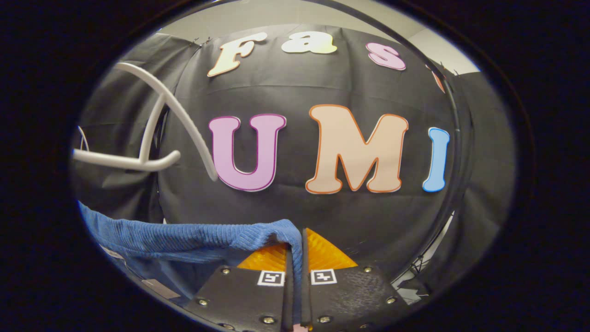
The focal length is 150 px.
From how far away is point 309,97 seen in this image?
423 mm

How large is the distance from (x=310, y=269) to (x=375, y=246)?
581 millimetres

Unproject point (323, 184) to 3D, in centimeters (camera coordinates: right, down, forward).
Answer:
(8.8, 5.2, 46.4)

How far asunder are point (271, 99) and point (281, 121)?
0.104 meters

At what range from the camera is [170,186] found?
1.607 ft

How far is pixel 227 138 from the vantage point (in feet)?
1.541

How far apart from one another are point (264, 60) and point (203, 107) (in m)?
0.338

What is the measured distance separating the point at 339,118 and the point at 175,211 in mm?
809

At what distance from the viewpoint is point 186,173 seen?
0.483 metres

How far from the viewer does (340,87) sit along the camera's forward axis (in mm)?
410

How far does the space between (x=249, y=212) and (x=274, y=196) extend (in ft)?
0.394

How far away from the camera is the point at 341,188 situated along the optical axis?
46.5 centimetres

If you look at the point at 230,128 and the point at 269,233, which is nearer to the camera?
the point at 269,233

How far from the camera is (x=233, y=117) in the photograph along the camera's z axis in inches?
18.10

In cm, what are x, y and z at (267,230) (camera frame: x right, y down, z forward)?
(-2.3, 5.5, 10.7)

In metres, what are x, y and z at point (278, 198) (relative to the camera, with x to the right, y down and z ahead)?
(-0.060, 0.109, 0.481)

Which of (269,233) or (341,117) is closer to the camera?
(269,233)

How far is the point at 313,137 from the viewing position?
1.439 ft

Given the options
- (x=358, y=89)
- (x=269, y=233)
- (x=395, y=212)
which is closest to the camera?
(x=269, y=233)

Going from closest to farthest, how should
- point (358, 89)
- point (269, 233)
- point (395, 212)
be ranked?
1. point (269, 233)
2. point (358, 89)
3. point (395, 212)

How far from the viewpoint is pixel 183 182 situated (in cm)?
48.5

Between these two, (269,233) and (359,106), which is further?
(359,106)

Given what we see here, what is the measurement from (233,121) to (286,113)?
19.1 cm
